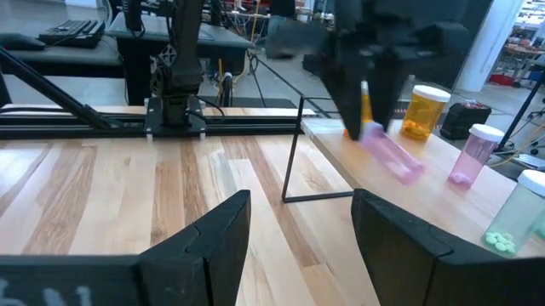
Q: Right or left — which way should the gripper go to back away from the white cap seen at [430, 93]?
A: left
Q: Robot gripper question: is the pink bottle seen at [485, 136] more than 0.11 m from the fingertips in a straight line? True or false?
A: true
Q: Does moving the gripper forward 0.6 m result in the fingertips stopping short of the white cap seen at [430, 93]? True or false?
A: false
